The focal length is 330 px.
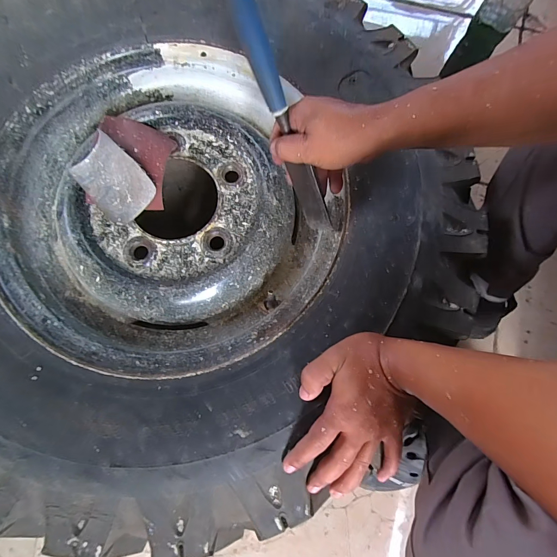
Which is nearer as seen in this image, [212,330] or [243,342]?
[243,342]

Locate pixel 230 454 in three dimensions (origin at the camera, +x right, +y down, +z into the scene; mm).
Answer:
(-46, 169, 313)

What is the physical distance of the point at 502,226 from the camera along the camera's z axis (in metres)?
0.430

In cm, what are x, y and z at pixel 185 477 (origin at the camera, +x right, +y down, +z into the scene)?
(-8.8, 18.9, 30.9)

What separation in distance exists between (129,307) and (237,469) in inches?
8.70

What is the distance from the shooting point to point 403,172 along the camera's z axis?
1.275ft

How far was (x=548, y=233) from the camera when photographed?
39.0 cm

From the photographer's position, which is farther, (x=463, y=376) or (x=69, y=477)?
(x=69, y=477)

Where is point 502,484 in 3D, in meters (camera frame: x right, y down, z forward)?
(0.126, 0.116, 0.184)

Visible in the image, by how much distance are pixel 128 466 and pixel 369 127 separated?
386 millimetres

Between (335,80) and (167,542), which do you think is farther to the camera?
(335,80)

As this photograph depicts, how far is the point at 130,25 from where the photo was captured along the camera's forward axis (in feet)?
1.443

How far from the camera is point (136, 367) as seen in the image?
0.363 metres

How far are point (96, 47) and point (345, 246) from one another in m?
0.426

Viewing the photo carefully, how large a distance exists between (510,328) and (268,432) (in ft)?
1.627

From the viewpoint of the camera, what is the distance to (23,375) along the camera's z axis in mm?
332

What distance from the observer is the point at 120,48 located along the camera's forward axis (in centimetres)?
44.6

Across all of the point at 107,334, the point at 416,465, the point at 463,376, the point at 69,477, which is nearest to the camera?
the point at 463,376

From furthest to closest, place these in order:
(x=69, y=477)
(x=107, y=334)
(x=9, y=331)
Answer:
(x=107, y=334), (x=9, y=331), (x=69, y=477)

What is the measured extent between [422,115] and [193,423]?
352 millimetres

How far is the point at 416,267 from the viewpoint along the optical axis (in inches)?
14.33

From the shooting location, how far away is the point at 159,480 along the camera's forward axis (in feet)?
1.009

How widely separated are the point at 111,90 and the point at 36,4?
0.407 feet
